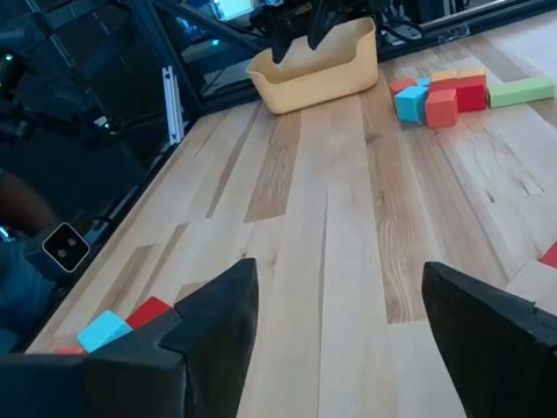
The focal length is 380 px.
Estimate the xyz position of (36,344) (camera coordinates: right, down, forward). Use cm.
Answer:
(-21.6, 12.1, 35.0)

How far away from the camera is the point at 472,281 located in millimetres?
85

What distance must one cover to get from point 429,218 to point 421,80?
10.90 inches

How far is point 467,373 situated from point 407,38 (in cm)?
70.0

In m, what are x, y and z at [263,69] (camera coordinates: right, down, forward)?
(-0.024, -0.248, 0.671)

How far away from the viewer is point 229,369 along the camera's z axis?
8.0 cm

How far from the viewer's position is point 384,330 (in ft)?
0.758

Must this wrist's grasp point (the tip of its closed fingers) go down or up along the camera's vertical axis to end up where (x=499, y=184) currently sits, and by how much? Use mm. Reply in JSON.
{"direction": "up", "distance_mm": 40}

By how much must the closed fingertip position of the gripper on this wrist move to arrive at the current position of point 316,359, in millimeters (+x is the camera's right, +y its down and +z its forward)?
(5, 75, 125)

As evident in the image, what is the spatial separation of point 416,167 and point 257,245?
0.569ft

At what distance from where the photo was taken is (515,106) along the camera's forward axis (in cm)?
39.1

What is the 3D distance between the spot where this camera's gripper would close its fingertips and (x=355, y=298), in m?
0.162

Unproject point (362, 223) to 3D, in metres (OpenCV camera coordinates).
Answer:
(0.074, 0.013, 0.323)

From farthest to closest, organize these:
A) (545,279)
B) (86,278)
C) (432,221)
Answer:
(86,278) > (432,221) > (545,279)

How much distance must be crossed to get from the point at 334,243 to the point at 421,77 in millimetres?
366

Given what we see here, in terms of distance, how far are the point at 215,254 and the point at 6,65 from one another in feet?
2.319

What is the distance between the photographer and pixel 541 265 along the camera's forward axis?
0.636 feet

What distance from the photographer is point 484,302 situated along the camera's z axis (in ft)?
0.236

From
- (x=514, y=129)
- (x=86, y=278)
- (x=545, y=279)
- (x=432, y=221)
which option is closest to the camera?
(x=545, y=279)

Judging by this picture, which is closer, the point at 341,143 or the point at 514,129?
the point at 514,129

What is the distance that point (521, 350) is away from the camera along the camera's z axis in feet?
0.195

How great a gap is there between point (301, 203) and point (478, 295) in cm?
31.0

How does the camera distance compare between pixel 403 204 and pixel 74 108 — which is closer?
pixel 403 204

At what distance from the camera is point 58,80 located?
855 millimetres

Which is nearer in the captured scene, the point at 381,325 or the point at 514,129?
the point at 381,325

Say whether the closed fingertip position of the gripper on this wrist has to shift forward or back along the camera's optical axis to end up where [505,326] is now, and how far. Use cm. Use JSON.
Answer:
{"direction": "back", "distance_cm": 4.4}

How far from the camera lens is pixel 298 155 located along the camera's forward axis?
0.476m
